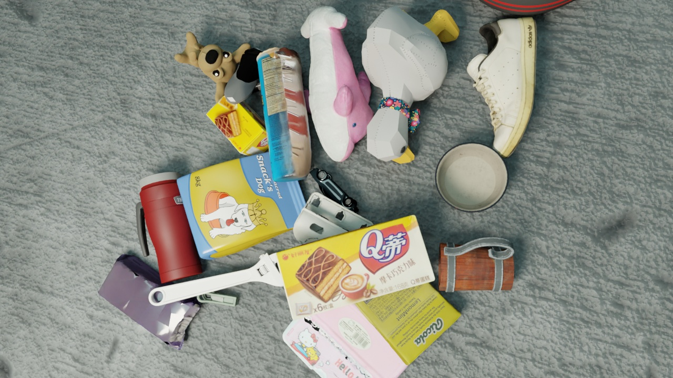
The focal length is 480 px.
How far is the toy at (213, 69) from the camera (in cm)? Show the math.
Edges: (248, 43), (215, 101)
Physical size across the line of sight ≈ 12.9 cm
Size in pixels = √((248 - 215)² + (101 - 43)²) = 67 px
Distance = focal length · physical size / size in pixels = 480 · 12.9 / 67 = 92.4 cm
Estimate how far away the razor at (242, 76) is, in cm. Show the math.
Edges: (260, 50), (231, 103)
Physical size across the line of sight ≈ 11.1 cm
Size in pixels = √((260 - 231)² + (103 - 50)²) = 60 px
Distance = focal length · physical size / size in pixels = 480 · 11.1 / 60 = 88.8 cm
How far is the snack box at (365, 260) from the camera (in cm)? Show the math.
Edges: (283, 286), (425, 247)
Physical size across the line of sight ≈ 23.5 cm
Size in pixels = √((425 - 283)² + (286 - 247)²) = 147 px
Distance = focal length · physical size / size in pixels = 480 · 23.5 / 147 = 76.7 cm
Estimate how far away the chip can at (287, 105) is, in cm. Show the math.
Edges: (276, 47), (294, 180)
Physical size across the line of sight ≈ 23.9 cm
Size in pixels = √((294 - 276)² + (180 - 47)²) = 134 px
Distance = focal length · physical size / size in pixels = 480 · 23.9 / 134 = 85.6 cm
